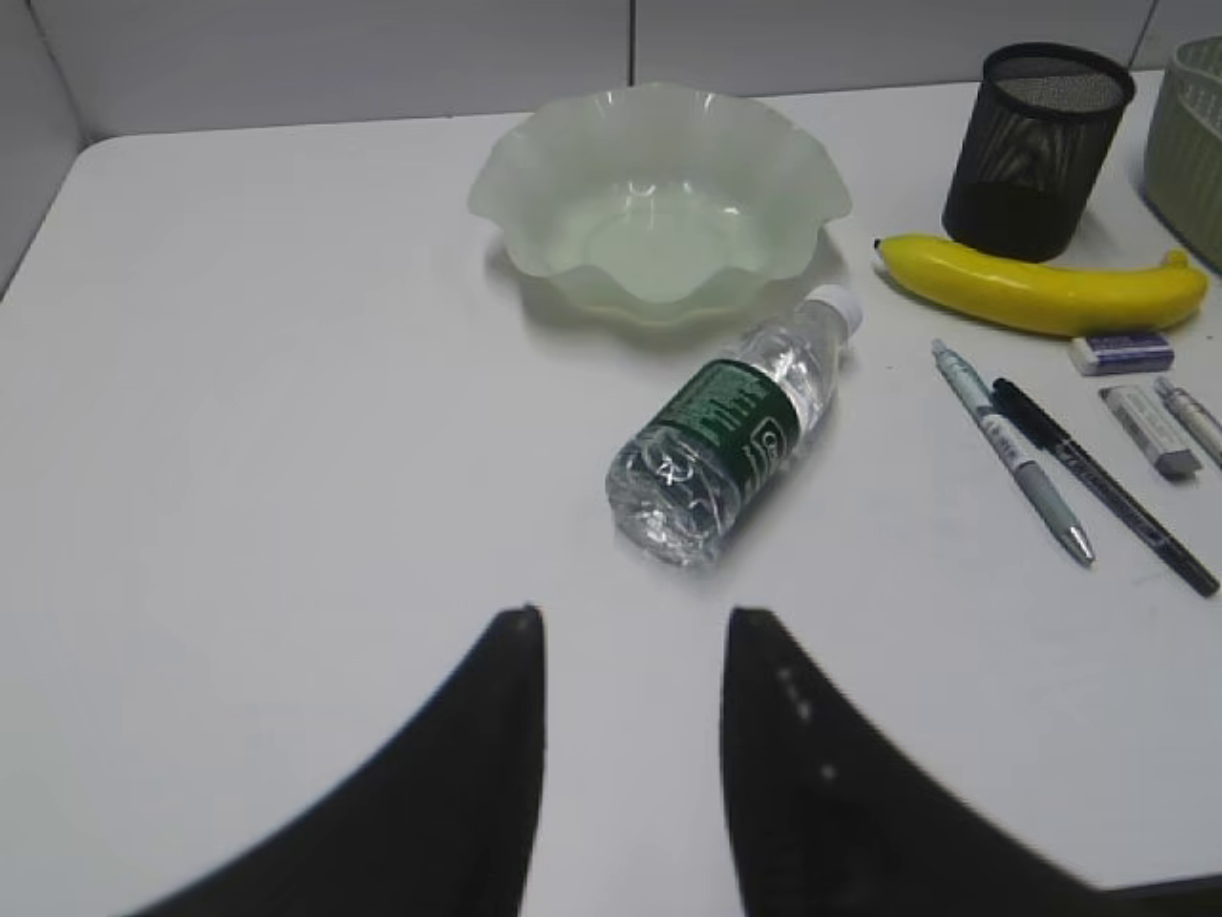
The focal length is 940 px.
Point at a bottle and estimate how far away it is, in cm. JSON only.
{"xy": [736, 436], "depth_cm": 41.2}
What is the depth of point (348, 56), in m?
0.66
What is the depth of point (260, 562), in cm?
43.0
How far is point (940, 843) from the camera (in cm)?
7.0
